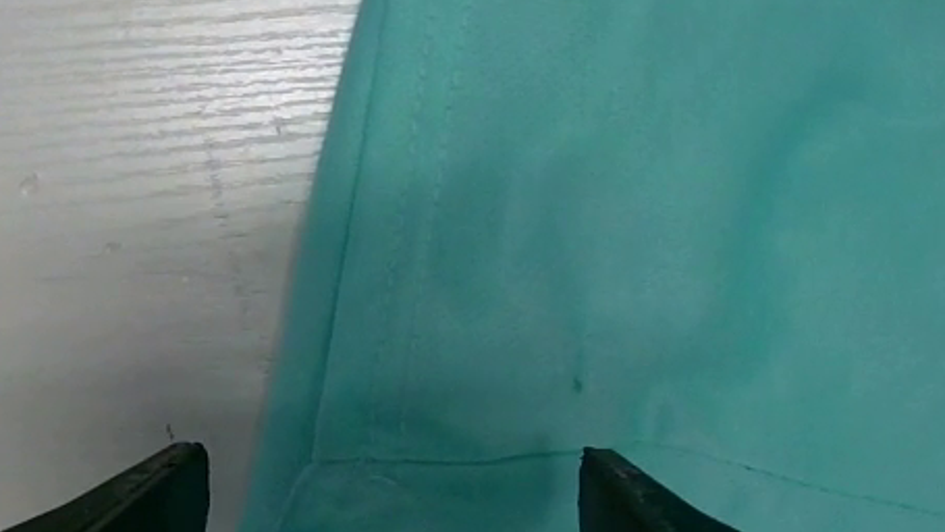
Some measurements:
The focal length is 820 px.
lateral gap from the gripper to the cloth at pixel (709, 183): Right by 0.067 m.
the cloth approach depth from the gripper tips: 0.059 m.
